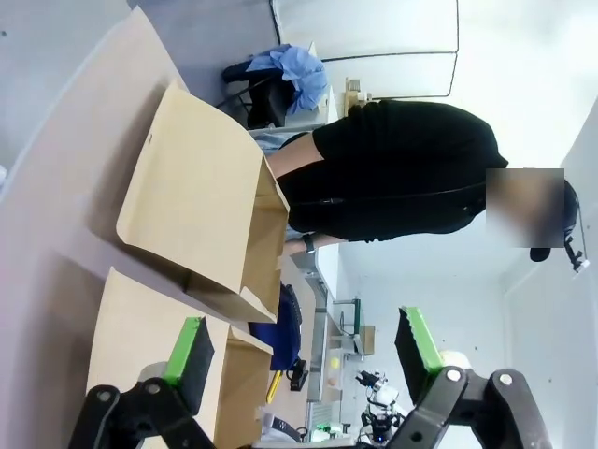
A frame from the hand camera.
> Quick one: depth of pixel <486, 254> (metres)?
Roughly 3.90 m.
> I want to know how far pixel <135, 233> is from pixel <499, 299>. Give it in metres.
Roughly 4.74 m.
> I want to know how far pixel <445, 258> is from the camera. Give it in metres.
Roughly 4.16 m.
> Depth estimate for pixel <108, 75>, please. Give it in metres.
Roughly 0.31 m.
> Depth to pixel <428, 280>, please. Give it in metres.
Roughly 4.44 m.
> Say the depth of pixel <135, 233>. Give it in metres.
Roughly 0.33 m.
